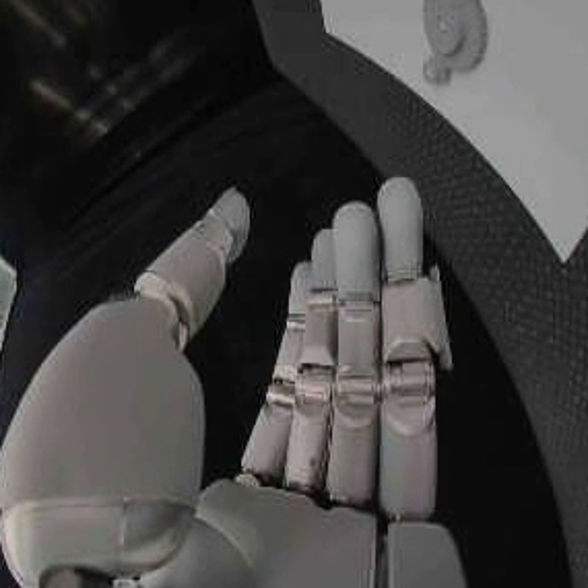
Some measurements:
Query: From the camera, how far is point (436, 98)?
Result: 23.5 cm
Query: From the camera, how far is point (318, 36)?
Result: 39.7 cm
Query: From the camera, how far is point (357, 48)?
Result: 31.8 cm
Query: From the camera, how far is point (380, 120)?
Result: 35.4 cm
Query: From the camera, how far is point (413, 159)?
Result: 32.2 cm
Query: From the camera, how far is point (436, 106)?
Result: 24.1 cm
